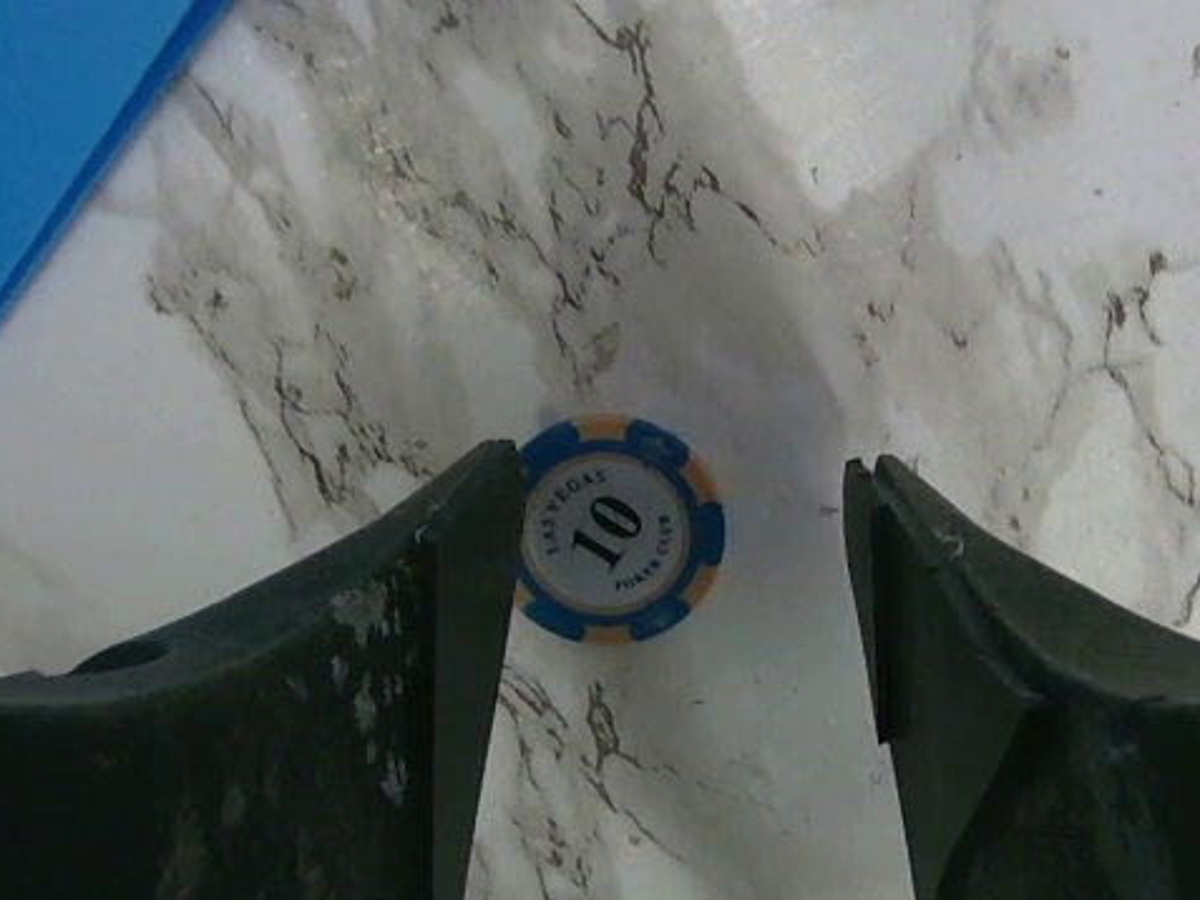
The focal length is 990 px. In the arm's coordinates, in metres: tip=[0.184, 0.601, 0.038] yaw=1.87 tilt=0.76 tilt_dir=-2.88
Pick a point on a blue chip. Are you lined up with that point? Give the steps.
Blue chip: pixel (625, 529)
Spot straight below the gripper: (686, 456)
Offset right in the picture ≈ -0.011 m
Offset up in the picture ≈ -0.012 m
Picture right, in the arm's axes = (cos(yaw), sin(yaw)) = (cos(1.87), sin(1.87)) = (-0.295, 0.956)
Picture up, in the arm's axes = (-sin(yaw), cos(yaw)) = (-0.956, -0.295)
Move = offset right × picture right + offset up × picture up = -0.011 × (-0.295, 0.956) + (-0.012) × (-0.956, -0.295) = (0.015, -0.007) m
Target = tip + move = (0.184, 0.601) + (0.015, -0.007) = (0.199, 0.594) m
Length of the move = √(0.015² + (-0.007)²) = 0.017 m
Lined up (within 0.02 m)? 0.017 < 0.02, so yes
